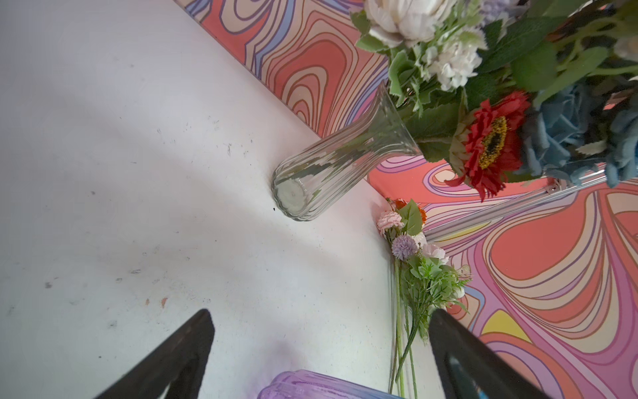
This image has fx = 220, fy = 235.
| proximity winner the point at (x=513, y=109) vs the point at (x=349, y=38) | point at (x=513, y=109) |
| the point at (x=80, y=290) camera range (centimeters) | 16.6 |
| distance from camera to the point at (x=517, y=149) (centimeters) | 21.0 |
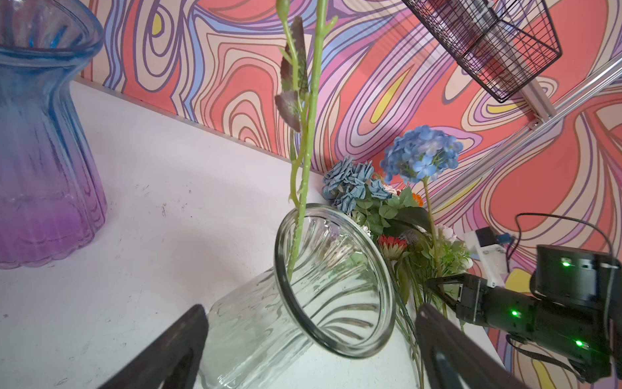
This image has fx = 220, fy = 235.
| proximity winner the point at (x=275, y=173) vs the point at (x=278, y=250) | point at (x=278, y=250) |
| the point at (x=217, y=31) camera range (centimeters) | 39.6 |
| distance from camera to the point at (x=210, y=14) (centimeters) | 37.9 |
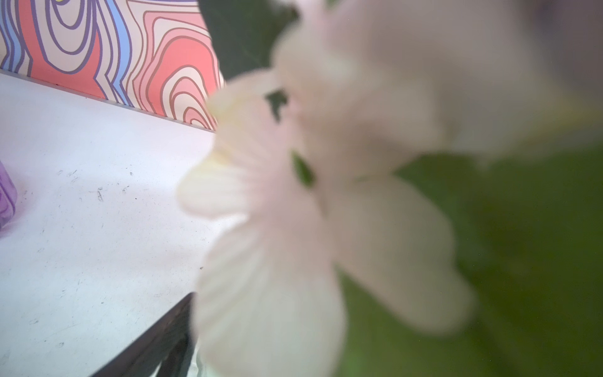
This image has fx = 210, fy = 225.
| proximity winner the point at (x=192, y=239) vs the point at (x=89, y=26) | point at (x=192, y=239) |
| the point at (x=54, y=301) camera range (centimeters) | 18.9 |
| distance from camera to the point at (x=150, y=89) (centimeters) | 42.8 |
